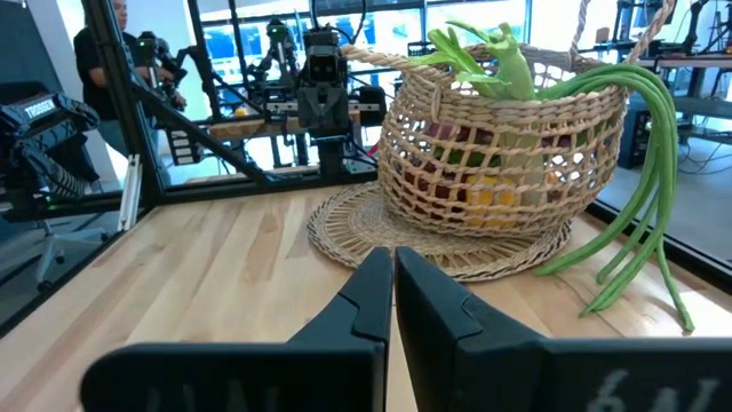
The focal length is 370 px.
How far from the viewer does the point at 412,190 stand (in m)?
0.439

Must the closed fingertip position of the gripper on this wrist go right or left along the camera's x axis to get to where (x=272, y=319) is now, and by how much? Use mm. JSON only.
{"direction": "left", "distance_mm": 102}

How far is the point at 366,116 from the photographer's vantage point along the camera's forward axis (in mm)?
586

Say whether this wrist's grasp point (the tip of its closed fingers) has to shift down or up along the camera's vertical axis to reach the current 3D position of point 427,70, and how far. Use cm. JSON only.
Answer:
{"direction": "up", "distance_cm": 16.2}

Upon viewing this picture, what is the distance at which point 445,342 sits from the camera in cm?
6.2

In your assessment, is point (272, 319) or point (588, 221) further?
point (588, 221)

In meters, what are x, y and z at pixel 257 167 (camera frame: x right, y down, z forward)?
(-0.217, -0.080, 0.748)

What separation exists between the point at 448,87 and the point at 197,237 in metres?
0.429

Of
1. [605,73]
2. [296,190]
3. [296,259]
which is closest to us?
[605,73]

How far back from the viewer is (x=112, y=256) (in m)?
0.543

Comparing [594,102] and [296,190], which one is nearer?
[594,102]

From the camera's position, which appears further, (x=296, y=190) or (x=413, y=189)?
(x=296, y=190)

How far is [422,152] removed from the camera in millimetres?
423

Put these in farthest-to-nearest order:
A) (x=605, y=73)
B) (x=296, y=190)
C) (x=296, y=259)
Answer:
(x=296, y=190)
(x=296, y=259)
(x=605, y=73)

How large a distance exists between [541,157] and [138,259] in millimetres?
536

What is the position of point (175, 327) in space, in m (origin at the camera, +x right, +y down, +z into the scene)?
(-0.189, 0.120, 0.367)

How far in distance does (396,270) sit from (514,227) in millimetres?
363

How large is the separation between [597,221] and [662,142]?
20.3cm

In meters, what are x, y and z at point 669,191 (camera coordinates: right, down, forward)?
(0.261, -0.014, 0.317)

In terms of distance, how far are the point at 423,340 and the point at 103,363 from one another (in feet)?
0.184

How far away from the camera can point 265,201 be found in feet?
2.259

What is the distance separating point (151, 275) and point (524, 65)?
0.492 metres

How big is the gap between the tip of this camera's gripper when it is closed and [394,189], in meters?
0.382

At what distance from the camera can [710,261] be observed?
37.6 cm

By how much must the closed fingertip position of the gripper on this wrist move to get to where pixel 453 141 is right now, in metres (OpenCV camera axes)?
(0.081, -0.088, 0.282)

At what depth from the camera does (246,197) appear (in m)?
0.722

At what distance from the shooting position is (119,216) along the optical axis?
0.658 metres
